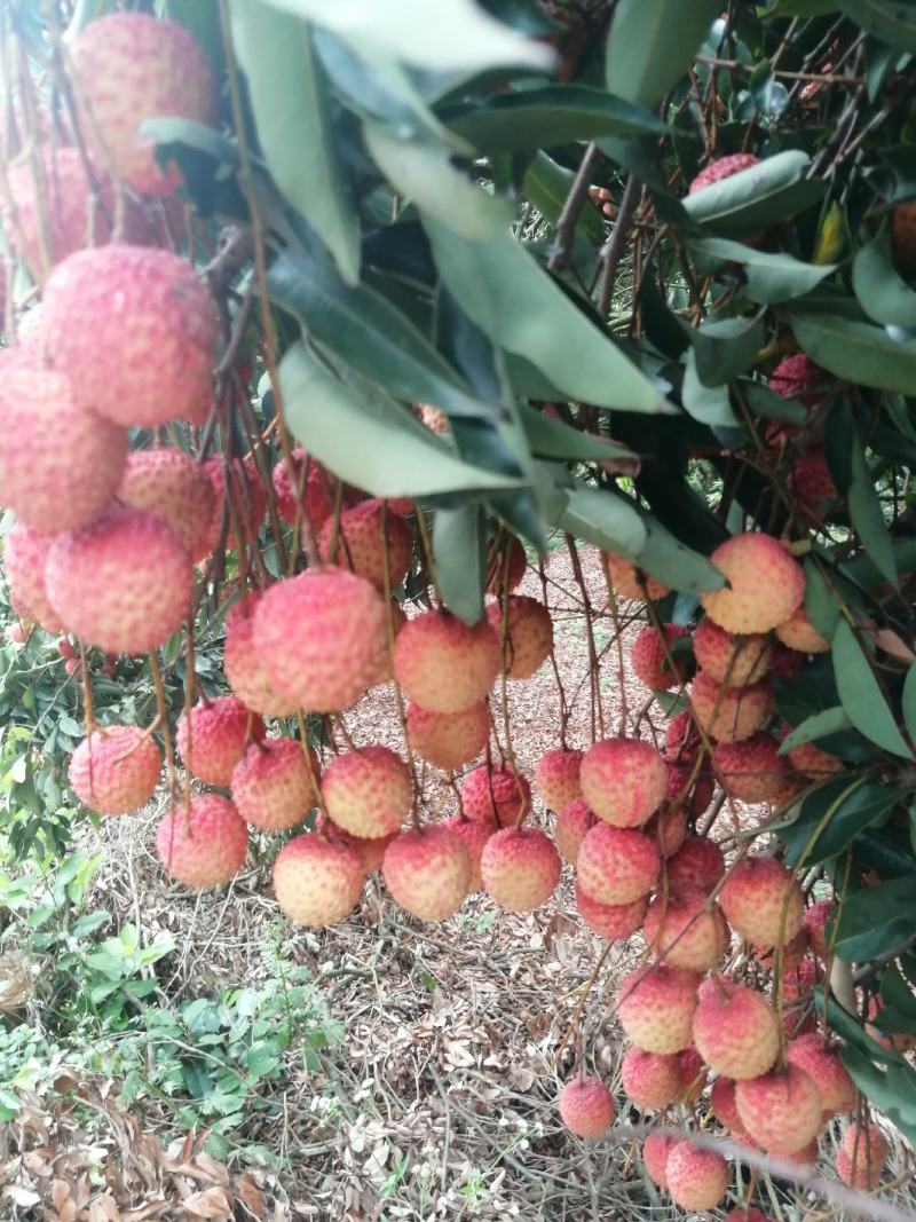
(1) depth of the red lychee fruit at (x=141, y=91)
Solution: 263 millimetres
(2) Tell me if the red lychee fruit at (x=141, y=91) would slide into a 25 millimetres opening without touching the sides.
Solution: no
(3) Does the lychee at (x=132, y=333) measure less than 50 millimetres from side to side?
Solution: yes
(4) In this image, is the pink lychee fruit at (x=120, y=581) narrower than 59 millimetres?
Solution: yes
